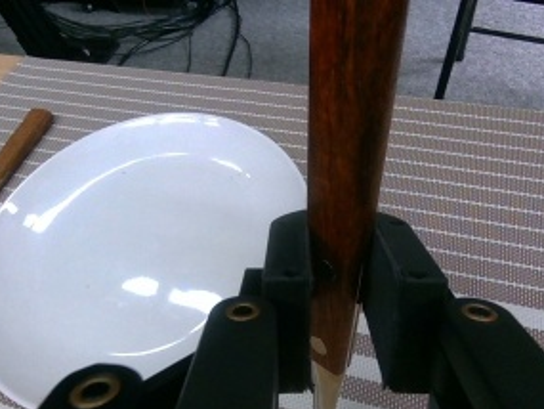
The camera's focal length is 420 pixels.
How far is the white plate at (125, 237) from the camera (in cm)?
23.9
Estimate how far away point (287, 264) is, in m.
0.080
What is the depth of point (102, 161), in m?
0.287
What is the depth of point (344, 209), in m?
0.085
